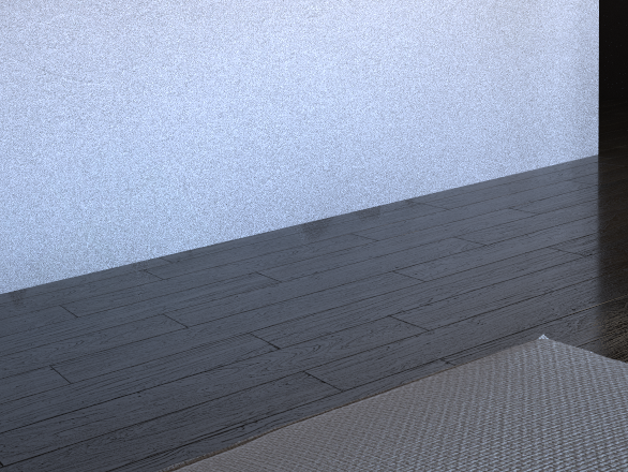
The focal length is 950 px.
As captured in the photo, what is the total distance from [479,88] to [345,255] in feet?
3.92

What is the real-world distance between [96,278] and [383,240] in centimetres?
94

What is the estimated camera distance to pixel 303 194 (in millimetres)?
3452

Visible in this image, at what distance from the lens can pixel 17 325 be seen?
255cm

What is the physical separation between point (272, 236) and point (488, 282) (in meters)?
0.92

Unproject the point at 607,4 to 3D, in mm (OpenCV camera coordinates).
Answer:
(1756, -1391, 5944)

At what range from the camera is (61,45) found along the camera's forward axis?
285 centimetres

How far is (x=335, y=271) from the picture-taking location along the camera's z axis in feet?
9.33

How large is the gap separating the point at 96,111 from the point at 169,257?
541 mm

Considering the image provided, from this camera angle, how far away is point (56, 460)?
176cm

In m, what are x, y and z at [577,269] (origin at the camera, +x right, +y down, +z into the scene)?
(0.72, 0.09, 2.70)

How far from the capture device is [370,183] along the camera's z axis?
3.62 m

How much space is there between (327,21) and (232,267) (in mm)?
997

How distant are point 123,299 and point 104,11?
91 cm

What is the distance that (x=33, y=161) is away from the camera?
285 centimetres

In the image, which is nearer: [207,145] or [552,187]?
[207,145]

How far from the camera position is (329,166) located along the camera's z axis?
3496 mm

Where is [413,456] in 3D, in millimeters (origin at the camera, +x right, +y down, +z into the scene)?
(90, 201, 878)

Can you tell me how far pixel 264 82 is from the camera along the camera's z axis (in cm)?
328

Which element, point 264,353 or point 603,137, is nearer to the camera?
point 264,353

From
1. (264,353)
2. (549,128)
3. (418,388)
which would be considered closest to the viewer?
(418,388)

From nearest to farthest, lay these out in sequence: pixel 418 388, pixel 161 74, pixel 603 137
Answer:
pixel 418 388 → pixel 161 74 → pixel 603 137

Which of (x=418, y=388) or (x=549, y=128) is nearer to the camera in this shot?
(x=418, y=388)
